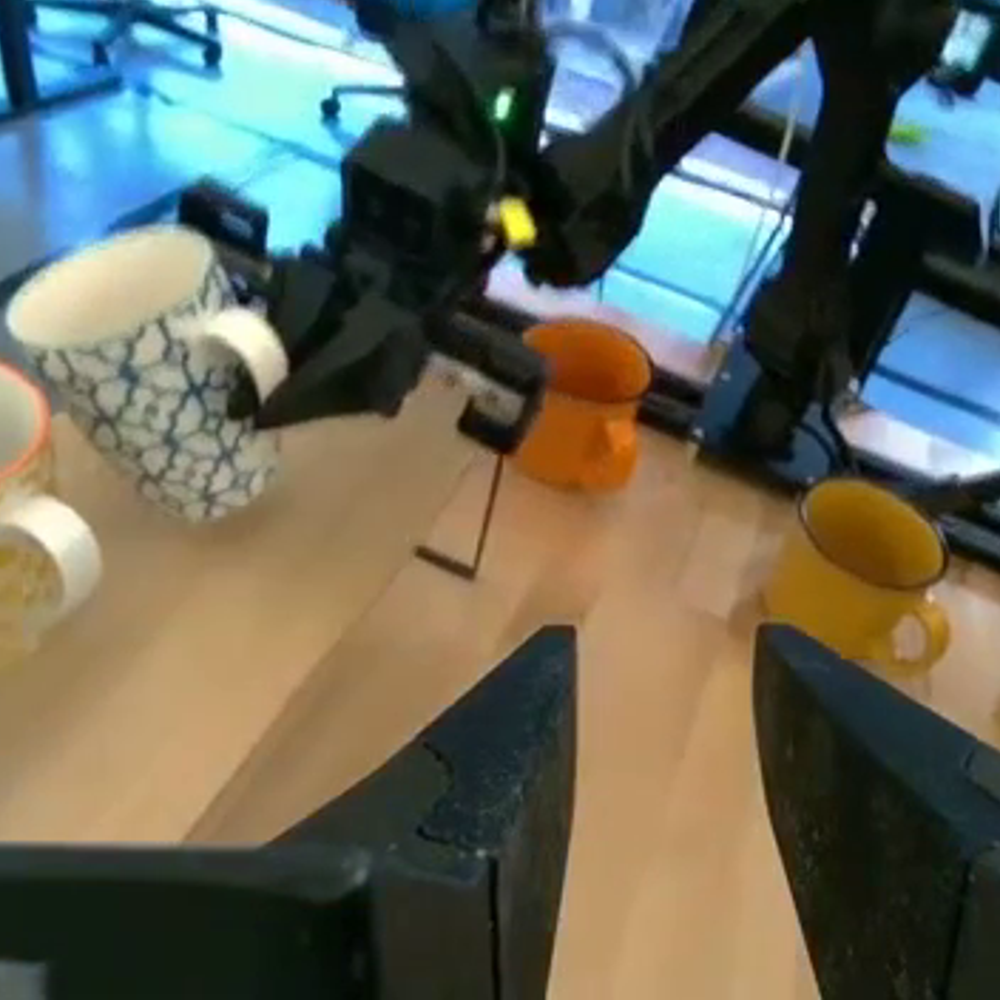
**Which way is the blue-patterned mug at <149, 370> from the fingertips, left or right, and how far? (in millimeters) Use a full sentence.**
With respect to the gripper tips, the lateral displacement of the blue-patterned mug at <149, 370> is 175 millimeters left.

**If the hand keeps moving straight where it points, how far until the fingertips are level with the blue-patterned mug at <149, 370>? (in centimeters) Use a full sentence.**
In the gripper's forward direction, the gap from the tips to the blue-patterned mug at <149, 370> measures 25.0 centimeters.

